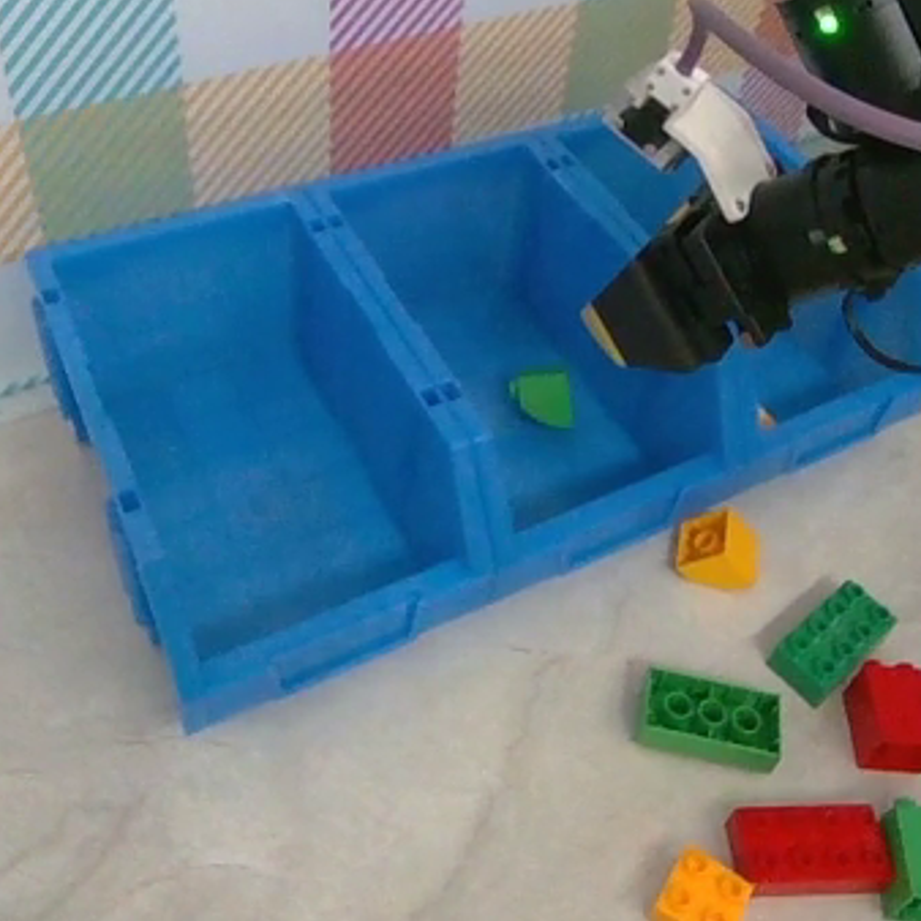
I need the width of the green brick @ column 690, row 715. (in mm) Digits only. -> 36
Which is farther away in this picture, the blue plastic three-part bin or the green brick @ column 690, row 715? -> blue plastic three-part bin
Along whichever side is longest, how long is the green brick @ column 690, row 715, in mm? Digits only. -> 64
